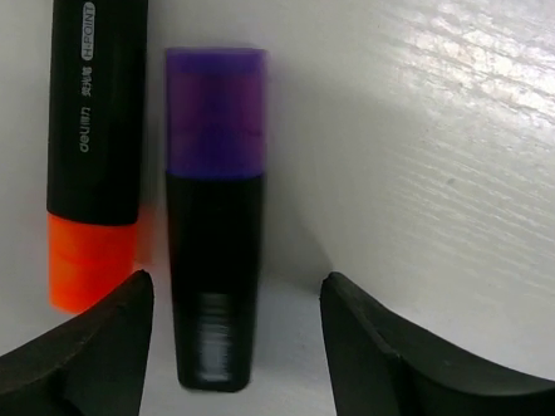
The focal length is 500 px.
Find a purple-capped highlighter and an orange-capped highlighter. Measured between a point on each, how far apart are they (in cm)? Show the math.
Purple-capped highlighter: at (215, 216), depth ≈ 13.1 cm
Orange-capped highlighter: at (96, 128), depth ≈ 13.0 cm
Difference across the image ≈ 3.9 cm
Depth difference = 13.1 - 13.0 = 0.1 cm
Distance = sqrt(difference across the image^2 + depth difference^2) = sqrt(3.9^2 + 0.1^2) = 3.9 cm
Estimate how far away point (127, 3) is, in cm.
12.2
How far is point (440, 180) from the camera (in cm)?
13.3
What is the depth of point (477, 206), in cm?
13.3
